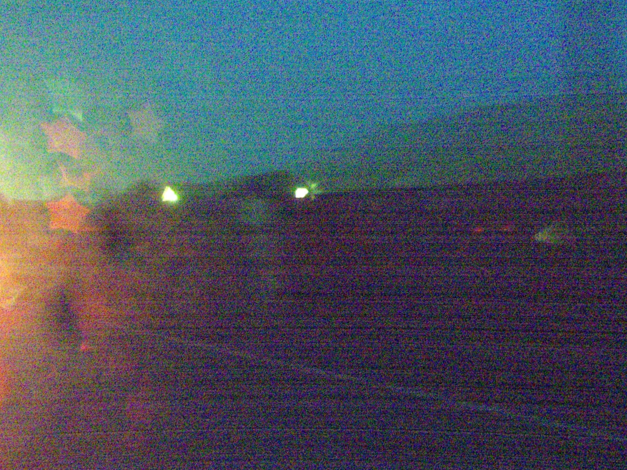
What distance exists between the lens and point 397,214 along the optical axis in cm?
734

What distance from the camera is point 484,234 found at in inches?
258

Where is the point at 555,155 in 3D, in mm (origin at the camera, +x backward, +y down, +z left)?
(-5957, -923, -2875)

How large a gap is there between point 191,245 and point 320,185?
3.68 m

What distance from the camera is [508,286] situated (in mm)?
6357

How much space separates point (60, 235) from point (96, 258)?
2.27 m

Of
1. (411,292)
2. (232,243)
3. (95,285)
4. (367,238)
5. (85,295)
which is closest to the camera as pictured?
(411,292)

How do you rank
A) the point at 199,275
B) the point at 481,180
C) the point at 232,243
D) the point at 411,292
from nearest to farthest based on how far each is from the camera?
the point at 481,180 < the point at 411,292 < the point at 232,243 < the point at 199,275

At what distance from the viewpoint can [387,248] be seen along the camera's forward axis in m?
7.43

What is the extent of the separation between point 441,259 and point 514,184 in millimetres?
1377

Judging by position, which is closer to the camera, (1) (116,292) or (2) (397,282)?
(2) (397,282)

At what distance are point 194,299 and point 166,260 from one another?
1349 mm

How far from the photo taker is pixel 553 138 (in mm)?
5908

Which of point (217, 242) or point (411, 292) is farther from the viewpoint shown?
point (217, 242)

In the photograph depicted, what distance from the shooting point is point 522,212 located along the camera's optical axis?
6245 mm

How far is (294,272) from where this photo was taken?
339 inches

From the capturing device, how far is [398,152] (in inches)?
289

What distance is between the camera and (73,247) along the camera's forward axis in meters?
14.0

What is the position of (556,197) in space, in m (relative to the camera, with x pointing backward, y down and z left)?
(-5.98, -0.44, -2.90)

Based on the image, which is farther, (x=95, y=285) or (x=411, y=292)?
(x=95, y=285)

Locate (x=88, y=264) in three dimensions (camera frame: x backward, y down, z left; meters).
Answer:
(-13.54, 0.81, 6.35)

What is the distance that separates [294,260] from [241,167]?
2096mm

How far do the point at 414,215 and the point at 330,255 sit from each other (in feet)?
5.38
